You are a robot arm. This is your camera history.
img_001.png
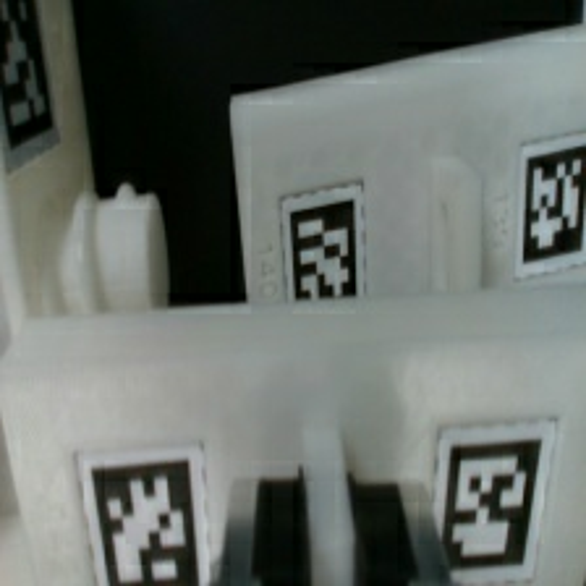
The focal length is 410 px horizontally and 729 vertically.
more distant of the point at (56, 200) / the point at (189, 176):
The point at (189, 176).
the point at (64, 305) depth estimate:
9.9 cm.
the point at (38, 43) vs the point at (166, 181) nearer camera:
The point at (38, 43).
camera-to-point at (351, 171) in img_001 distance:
12.3 cm.
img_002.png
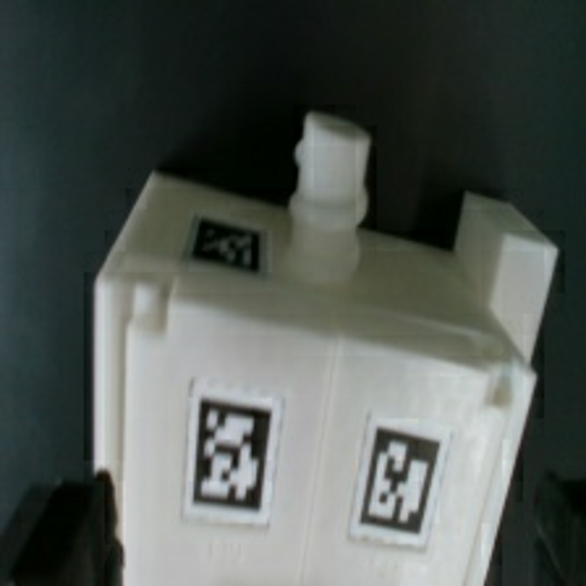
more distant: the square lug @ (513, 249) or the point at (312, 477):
The square lug @ (513, 249).
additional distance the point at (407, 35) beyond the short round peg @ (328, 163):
3.1 cm.
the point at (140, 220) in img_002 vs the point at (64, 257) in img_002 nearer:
The point at (140, 220) in img_002.
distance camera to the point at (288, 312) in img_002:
11.1 cm.
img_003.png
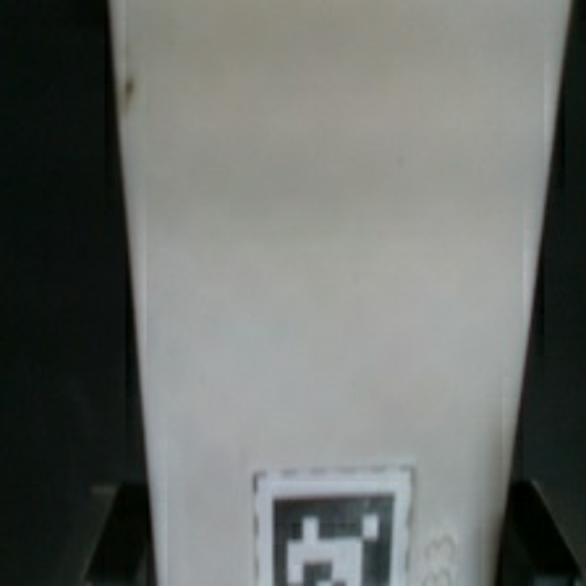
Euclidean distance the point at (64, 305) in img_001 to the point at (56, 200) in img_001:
1.9 cm.
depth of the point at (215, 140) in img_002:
15.2 cm.
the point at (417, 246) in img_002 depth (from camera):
16.5 cm.
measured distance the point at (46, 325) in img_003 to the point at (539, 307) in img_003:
29.7 cm.
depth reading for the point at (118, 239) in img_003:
23.0 cm.
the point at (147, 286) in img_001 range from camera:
9.9 cm.
